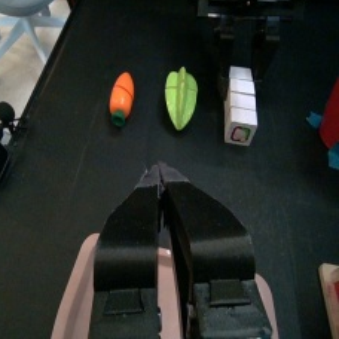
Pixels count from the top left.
will need to grip the orange carrot @ column 122, row 94, how wide is it about 3 centimetres
